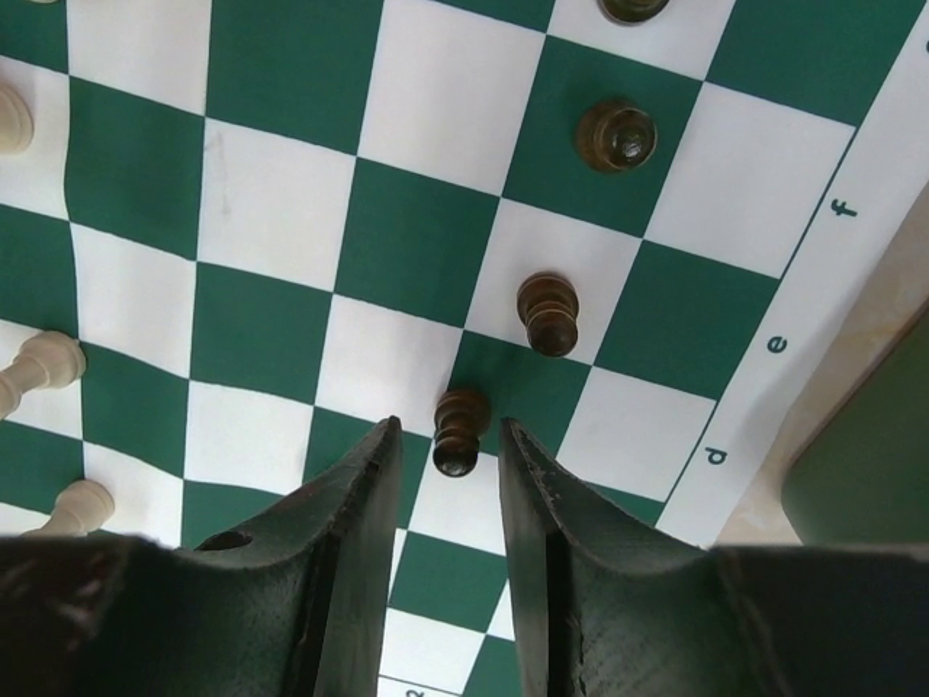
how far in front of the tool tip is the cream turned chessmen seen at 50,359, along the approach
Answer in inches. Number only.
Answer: 0.9
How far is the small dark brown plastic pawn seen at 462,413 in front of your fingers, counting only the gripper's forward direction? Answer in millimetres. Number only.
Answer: 6
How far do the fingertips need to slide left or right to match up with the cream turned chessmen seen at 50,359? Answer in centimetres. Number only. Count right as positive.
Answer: -11.5
